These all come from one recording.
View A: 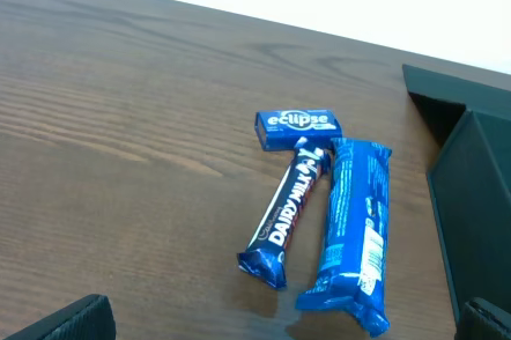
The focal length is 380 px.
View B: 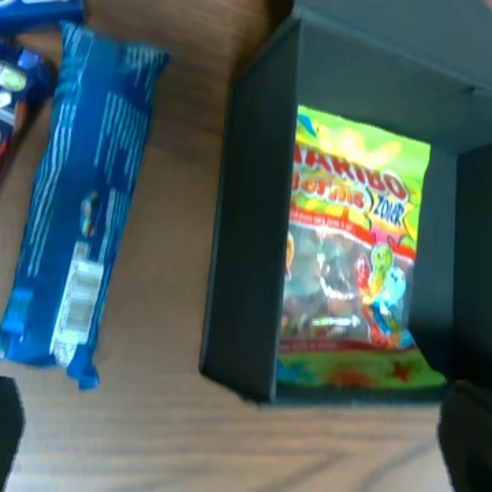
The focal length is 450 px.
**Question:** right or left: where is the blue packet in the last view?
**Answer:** left

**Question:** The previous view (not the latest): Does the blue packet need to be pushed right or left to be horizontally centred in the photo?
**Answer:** left

